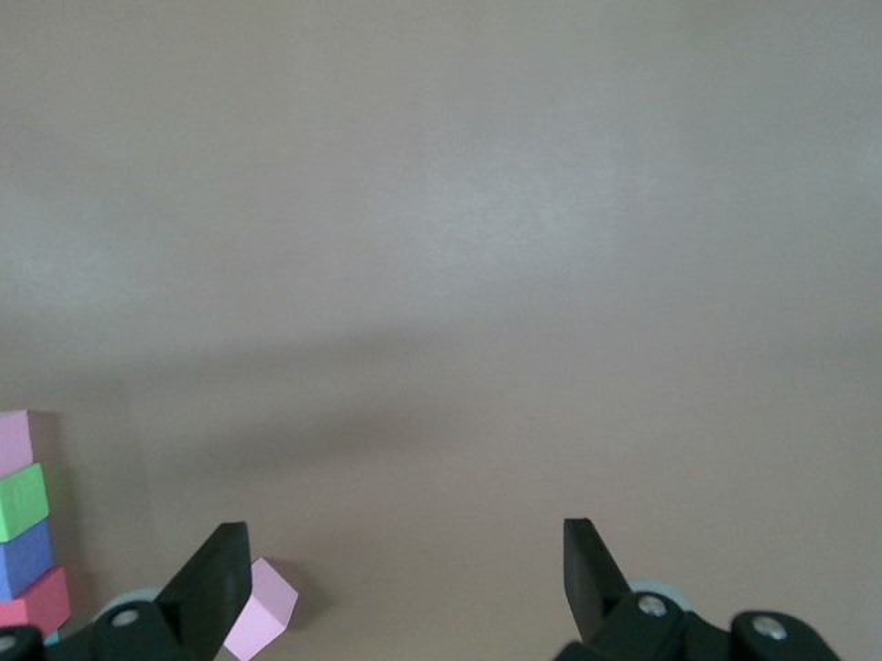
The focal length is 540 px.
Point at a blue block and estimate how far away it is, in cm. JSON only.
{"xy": [25, 557], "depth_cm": 54.7}
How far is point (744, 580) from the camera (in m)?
0.620
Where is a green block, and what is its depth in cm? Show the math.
Pixel: (22, 489)
Opposite edges: (24, 468), (24, 530)
Apparent size = 530 - 468 = 62 px
Actual size ≈ 6.3 cm
Depth = focal length * actual size / apparent size = 540 * 6.3 / 62 = 54.9 cm
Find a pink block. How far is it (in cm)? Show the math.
Pixel: (17, 453)
Opposite edges: (16, 412), (16, 471)
Apparent size = 471 - 412 = 59 px
Actual size ≈ 6.1 cm
Depth = focal length * actual size / apparent size = 540 * 6.1 / 59 = 55.8 cm
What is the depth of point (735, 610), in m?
0.624
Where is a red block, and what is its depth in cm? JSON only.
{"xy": [42, 606], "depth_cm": 55.1}
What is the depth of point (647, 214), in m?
0.564
